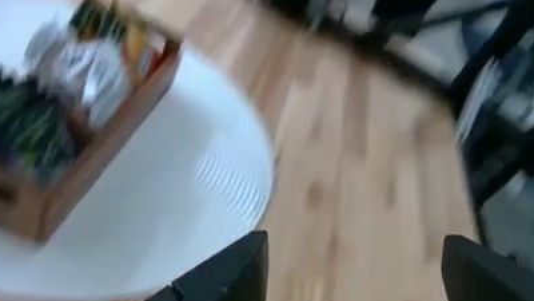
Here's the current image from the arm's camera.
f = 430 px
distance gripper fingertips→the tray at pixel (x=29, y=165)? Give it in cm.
28.5 centimetres
